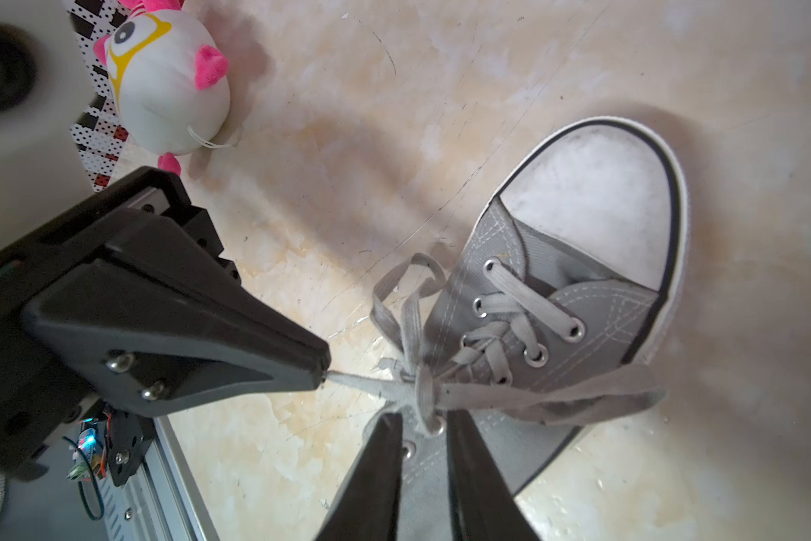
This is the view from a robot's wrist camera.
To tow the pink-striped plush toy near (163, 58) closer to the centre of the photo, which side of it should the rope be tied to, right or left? right
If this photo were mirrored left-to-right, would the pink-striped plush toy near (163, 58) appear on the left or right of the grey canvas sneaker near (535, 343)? right
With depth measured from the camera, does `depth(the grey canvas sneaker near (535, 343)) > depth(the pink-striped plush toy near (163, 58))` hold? no
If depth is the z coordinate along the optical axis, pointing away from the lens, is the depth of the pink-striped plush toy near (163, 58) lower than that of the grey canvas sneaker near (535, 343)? no
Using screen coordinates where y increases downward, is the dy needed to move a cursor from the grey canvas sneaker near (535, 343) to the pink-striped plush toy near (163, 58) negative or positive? negative
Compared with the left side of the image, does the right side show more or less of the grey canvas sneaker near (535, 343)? more
